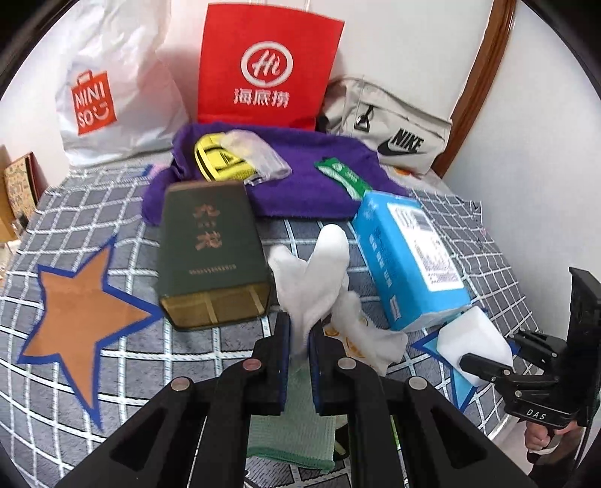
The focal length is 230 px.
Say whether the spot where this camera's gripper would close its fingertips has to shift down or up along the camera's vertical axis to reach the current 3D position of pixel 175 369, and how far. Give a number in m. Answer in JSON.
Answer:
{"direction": "down", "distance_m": 0.049}

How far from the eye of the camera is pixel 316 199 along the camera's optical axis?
25.6cm

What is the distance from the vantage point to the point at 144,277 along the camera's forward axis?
181 mm

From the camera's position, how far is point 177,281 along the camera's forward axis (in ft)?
0.429

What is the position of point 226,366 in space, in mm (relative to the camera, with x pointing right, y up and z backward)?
(-54, -81, -160)

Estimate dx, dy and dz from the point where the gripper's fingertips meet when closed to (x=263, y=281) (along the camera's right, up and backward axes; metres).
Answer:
(-0.021, 0.022, -0.017)

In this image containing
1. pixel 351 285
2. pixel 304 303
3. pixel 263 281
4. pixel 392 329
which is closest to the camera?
pixel 304 303

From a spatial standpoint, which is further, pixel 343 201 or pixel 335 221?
pixel 335 221

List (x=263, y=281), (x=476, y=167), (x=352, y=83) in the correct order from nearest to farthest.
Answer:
(x=263, y=281)
(x=352, y=83)
(x=476, y=167)

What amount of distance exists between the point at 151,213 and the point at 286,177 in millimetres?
195

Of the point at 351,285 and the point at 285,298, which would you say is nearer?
the point at 285,298

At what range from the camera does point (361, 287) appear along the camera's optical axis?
238mm

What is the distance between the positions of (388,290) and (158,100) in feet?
1.339

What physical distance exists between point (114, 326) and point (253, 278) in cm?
13.8

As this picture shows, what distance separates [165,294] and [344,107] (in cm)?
44.9

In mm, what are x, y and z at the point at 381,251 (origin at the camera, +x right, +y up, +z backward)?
(88, 10, -229)

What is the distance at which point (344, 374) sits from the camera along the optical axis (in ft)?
0.242

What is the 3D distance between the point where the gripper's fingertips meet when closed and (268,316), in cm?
7.1

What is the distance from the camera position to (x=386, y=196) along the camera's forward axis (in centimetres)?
25.3

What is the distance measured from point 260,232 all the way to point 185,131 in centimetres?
23.3

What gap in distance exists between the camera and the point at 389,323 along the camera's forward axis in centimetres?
21.6

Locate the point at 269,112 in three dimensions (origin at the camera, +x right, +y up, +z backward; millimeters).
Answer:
(-48, 265, -347)

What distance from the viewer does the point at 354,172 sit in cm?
38.0

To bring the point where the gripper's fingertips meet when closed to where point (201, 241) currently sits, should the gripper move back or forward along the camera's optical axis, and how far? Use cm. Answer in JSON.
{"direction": "forward", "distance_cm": 2.1}

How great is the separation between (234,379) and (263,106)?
1.352 feet

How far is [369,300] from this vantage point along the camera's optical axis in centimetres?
23.0

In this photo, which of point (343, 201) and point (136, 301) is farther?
point (343, 201)
